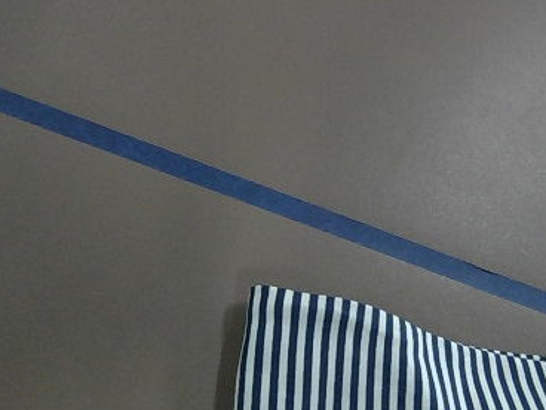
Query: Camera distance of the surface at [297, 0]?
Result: 13.1 inches.
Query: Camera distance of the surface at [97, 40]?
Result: 12.1 inches.
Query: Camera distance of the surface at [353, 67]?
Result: 12.8 inches.
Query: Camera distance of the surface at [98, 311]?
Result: 10.6 inches.
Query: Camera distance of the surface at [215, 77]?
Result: 12.2 inches.
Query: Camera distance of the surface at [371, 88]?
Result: 12.7 inches.
